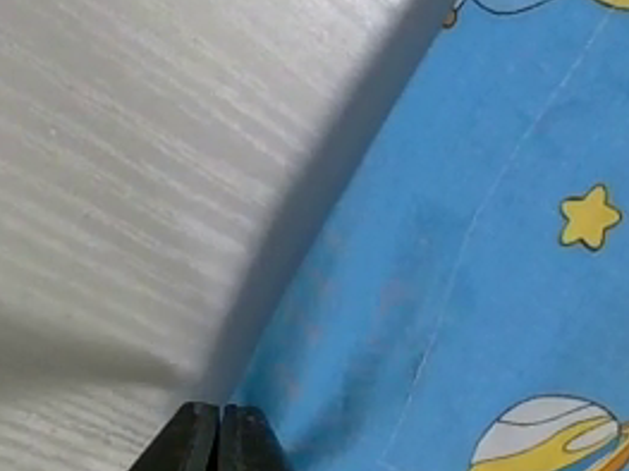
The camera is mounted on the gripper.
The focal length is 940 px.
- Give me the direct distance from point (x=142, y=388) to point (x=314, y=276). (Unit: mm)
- Point (x=314, y=276) lies at a distance from point (x=142, y=388) of about 33 millimetres.
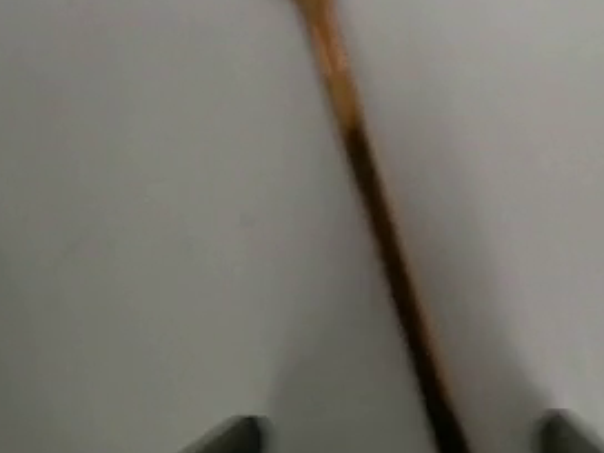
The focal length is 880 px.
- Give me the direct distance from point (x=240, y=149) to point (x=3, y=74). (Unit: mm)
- Point (x=3, y=74) lies at a distance from point (x=240, y=149) of about 47 millimetres.
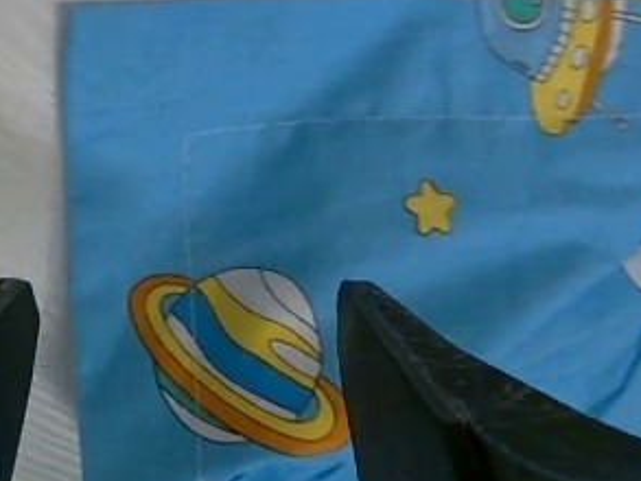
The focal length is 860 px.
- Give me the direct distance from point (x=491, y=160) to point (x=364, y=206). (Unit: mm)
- Point (x=364, y=206) lies at a distance from point (x=491, y=160) of about 34 millimetres.
